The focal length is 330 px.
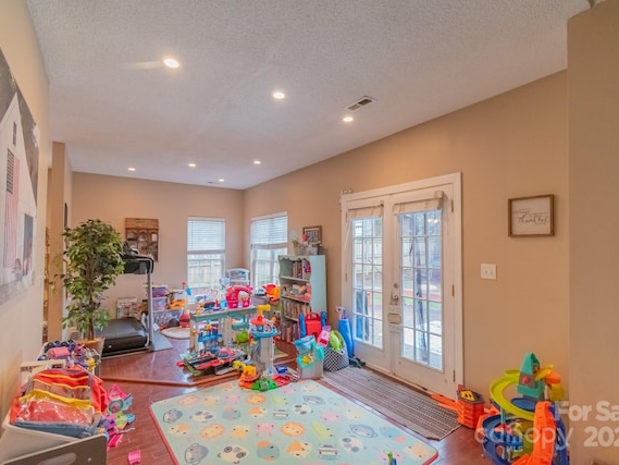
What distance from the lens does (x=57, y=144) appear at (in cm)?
427

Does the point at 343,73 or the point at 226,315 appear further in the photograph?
the point at 226,315

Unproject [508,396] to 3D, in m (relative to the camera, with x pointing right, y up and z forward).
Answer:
(1.64, -1.36, 2.66)

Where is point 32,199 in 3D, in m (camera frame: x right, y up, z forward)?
(-1.65, 0.19, 2.00)

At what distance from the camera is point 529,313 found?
2563 millimetres

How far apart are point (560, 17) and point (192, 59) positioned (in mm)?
2317

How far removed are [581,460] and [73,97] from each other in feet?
14.9

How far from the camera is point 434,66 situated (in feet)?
7.74

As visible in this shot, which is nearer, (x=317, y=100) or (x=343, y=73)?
(x=343, y=73)

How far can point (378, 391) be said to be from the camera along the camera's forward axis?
3.38 m

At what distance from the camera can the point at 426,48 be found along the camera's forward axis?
2.14 meters

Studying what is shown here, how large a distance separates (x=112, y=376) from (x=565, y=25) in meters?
5.11

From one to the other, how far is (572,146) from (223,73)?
2369 millimetres

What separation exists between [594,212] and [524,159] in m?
0.99

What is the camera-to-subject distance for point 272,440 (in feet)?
8.34

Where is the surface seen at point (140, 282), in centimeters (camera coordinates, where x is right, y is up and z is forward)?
(-327, -97, 646)

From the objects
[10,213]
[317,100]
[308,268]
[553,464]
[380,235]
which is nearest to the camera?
[10,213]

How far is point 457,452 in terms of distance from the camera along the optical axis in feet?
7.80

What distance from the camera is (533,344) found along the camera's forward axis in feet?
8.29

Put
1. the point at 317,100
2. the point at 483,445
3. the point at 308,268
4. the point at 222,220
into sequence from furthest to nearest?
the point at 222,220 → the point at 308,268 → the point at 317,100 → the point at 483,445

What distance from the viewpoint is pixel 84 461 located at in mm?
1242

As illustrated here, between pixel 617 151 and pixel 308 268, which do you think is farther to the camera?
pixel 308 268

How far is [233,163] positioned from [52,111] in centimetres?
237
